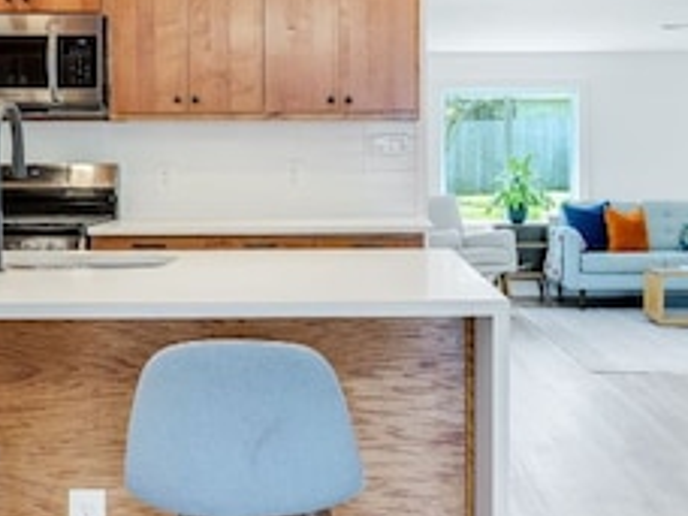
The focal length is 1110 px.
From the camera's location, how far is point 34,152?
17.8ft

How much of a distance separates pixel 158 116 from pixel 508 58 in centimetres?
625

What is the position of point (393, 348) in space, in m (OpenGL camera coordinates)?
(0.11, -0.20, -2.43)

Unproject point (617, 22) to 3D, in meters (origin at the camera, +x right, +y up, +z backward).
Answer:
(2.26, 1.95, -8.96)

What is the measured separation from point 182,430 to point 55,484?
66 centimetres

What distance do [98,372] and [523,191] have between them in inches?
325

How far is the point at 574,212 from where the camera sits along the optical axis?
9332 millimetres

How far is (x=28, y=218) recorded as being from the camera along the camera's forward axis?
5.18 metres

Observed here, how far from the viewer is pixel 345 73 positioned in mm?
4990

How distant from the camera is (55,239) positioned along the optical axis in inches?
192

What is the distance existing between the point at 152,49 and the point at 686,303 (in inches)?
192

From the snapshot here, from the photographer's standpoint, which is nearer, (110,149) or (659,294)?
(110,149)

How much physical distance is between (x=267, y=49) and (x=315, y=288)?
2.99 meters

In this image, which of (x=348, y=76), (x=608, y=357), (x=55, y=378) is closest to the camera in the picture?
(x=55, y=378)

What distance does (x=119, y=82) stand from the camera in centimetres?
503

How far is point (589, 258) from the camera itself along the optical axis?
29.1 feet

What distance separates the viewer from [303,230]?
15.4ft

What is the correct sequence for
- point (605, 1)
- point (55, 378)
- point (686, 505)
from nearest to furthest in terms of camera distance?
1. point (55, 378)
2. point (686, 505)
3. point (605, 1)

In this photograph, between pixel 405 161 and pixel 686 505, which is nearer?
pixel 686 505

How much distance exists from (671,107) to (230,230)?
696 centimetres

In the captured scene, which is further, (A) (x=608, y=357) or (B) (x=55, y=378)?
(A) (x=608, y=357)

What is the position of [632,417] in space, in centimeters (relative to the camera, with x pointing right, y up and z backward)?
(134, -74, -508)

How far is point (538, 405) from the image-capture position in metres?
5.38
